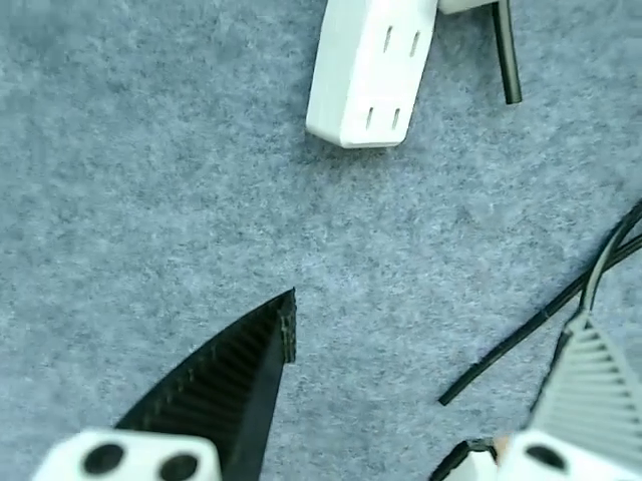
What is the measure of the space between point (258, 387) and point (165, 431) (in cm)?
2.2

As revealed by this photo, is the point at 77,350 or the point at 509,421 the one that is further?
the point at 509,421

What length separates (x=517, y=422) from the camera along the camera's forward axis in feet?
0.754

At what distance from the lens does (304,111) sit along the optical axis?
15.7 cm

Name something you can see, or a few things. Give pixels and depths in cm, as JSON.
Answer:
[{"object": "white rectangular outlet socket", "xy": [371, 70], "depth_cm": 12.3}]

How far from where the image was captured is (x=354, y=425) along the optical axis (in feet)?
0.752

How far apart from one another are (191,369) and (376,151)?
102mm

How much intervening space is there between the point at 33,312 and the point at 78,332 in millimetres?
20

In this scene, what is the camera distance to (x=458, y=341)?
0.673 feet

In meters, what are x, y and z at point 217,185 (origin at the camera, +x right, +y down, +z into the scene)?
(-0.039, -0.020, 0.169)

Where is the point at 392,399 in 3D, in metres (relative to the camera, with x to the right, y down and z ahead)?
(0.035, 0.078, 0.221)

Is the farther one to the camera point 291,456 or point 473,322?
point 291,456

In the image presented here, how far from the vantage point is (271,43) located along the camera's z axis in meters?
0.146

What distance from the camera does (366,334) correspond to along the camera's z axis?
20.2 centimetres

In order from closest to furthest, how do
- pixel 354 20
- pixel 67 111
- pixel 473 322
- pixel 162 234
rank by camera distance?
1. pixel 354 20
2. pixel 67 111
3. pixel 162 234
4. pixel 473 322

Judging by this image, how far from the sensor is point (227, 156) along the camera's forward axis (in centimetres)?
16.3

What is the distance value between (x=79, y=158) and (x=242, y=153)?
58 mm

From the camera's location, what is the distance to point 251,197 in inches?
6.74
